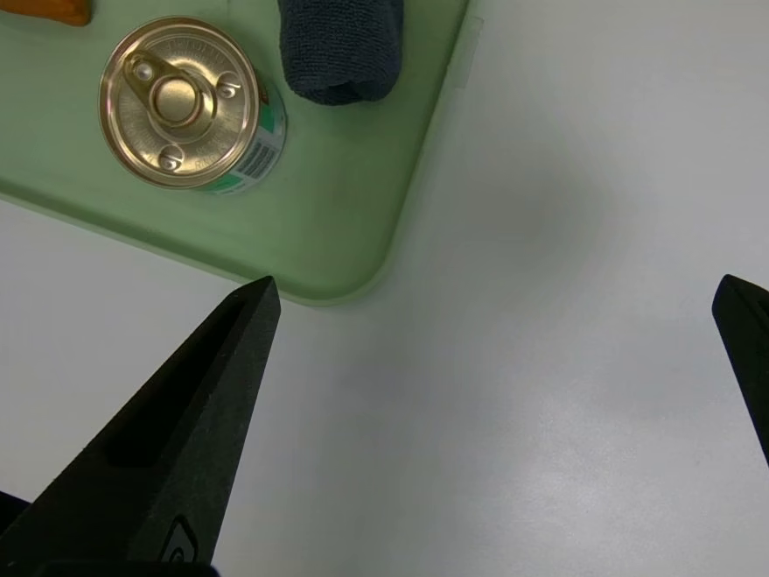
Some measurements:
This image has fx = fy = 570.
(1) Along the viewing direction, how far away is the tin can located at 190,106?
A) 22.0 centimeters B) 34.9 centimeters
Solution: A
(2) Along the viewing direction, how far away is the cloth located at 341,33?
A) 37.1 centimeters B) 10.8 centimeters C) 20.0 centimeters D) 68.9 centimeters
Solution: C
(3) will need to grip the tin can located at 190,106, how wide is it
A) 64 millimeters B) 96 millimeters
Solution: A
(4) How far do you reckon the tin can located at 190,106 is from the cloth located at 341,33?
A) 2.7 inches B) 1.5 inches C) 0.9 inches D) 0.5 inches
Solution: A
